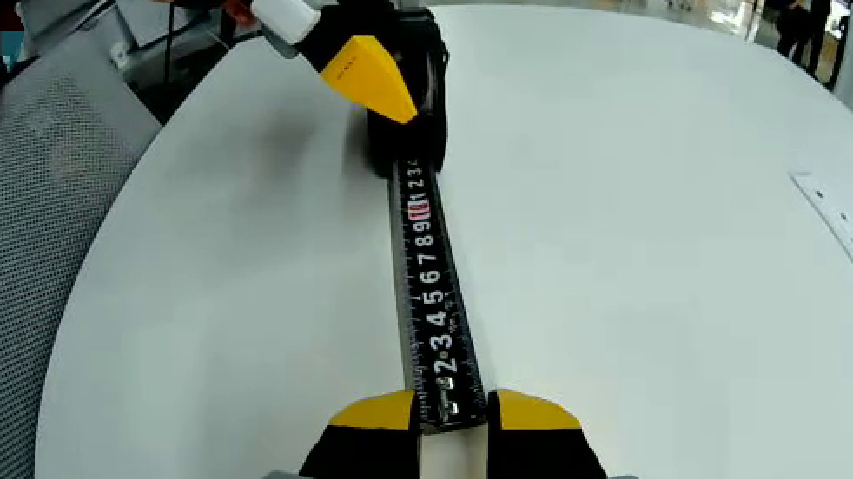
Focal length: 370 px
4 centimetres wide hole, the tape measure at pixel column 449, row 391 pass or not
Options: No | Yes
Yes
